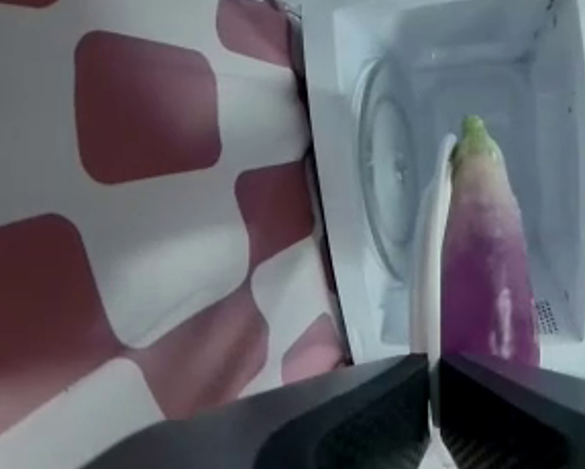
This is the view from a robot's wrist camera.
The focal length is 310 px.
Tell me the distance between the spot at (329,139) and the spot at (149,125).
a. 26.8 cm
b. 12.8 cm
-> b
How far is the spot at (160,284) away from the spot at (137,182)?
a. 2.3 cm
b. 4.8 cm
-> b
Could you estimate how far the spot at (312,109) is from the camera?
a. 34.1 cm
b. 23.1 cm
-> b
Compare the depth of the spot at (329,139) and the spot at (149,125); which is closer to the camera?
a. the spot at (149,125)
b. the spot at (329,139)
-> a
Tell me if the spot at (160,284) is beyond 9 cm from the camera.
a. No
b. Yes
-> b
